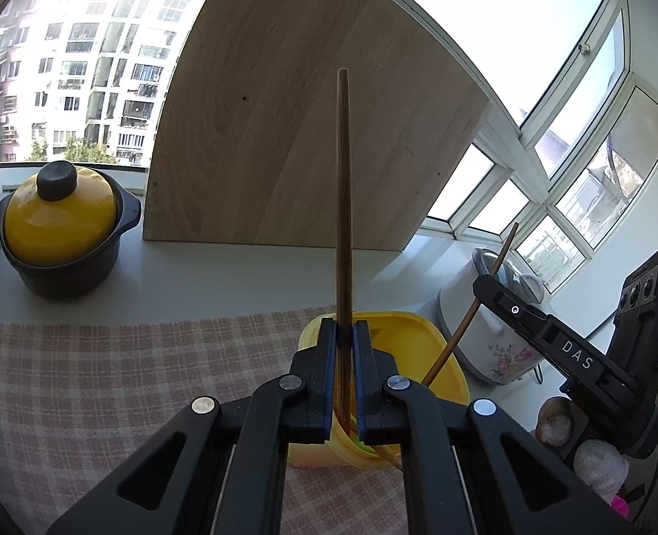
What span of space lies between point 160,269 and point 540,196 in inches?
62.57

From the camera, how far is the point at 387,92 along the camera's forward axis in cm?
33.7

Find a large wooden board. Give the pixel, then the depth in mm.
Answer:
(296, 129), 323 mm

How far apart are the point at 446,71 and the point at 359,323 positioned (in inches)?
17.62

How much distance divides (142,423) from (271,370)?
0.156m

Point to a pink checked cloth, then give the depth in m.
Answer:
[114,379], 0.192 m

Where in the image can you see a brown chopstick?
[344, 197]

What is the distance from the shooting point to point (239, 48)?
0.711 feet

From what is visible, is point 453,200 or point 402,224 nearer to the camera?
point 402,224

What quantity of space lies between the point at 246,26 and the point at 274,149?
0.163 meters

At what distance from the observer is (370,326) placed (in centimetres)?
23.8

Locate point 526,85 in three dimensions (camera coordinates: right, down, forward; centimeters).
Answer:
(60.8, -56.0, 56.8)

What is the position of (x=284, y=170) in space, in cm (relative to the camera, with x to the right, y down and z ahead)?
(-6.1, -12.9, 35.9)

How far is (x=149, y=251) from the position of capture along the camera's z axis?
0.313m

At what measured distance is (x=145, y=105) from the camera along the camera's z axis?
0.961 ft

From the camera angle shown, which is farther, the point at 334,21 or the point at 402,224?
the point at 402,224

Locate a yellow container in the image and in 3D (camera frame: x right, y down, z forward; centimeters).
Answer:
(414, 329), at (8.1, 5.9, 25.5)

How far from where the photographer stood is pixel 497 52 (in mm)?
446

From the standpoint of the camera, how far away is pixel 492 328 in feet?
1.221

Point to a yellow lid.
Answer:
(60, 224)

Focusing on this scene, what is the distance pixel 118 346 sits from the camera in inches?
8.49

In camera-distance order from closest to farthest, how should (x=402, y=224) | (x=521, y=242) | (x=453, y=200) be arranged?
(x=402, y=224)
(x=453, y=200)
(x=521, y=242)
